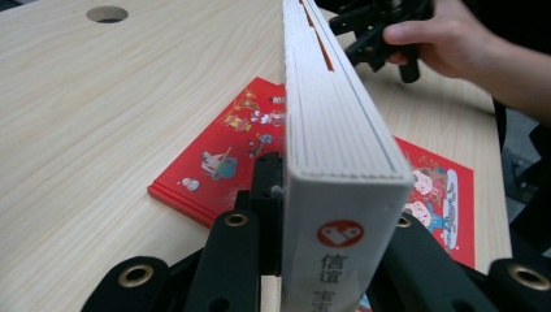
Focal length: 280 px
**Calculate the distance from the spot at (x=426, y=79) to the red book located at (x=221, y=156). Use inches.**
12.7 in

**Judge whether the spot at (x=172, y=74) lies more than 20 in away from the camera.**
No

**Work out how far the spot at (x=355, y=160) is from the camera's viewpoint. Use inches.**
1.9 in

